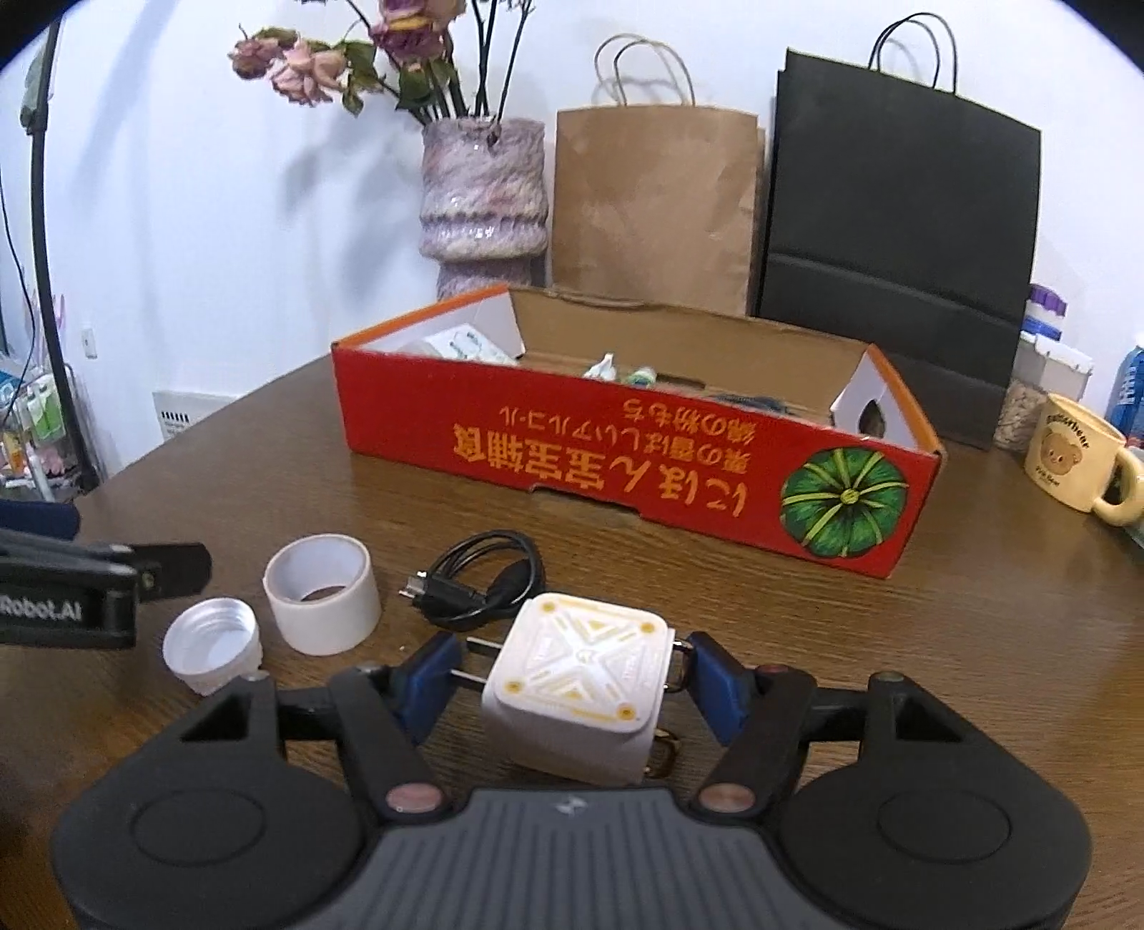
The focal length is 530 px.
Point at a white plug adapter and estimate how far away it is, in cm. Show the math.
Position in the image: (583, 680)
Edges: (491, 667), (661, 707)
Size in the image = √((661 − 491)² + (707 − 667)²) = 175 px
Real size ≈ 3.9 cm
Depth = focal length × real size ÷ size in the image = 530 × 3.9 ÷ 175 = 11.8 cm
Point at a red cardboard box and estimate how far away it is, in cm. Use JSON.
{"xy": [630, 466], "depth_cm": 25.4}
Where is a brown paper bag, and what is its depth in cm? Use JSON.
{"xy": [655, 208], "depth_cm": 44.6}
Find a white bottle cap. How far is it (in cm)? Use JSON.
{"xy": [211, 644], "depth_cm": 15.9}
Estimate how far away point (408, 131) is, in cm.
52.0
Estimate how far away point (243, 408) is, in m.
0.396
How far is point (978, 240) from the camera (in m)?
0.316
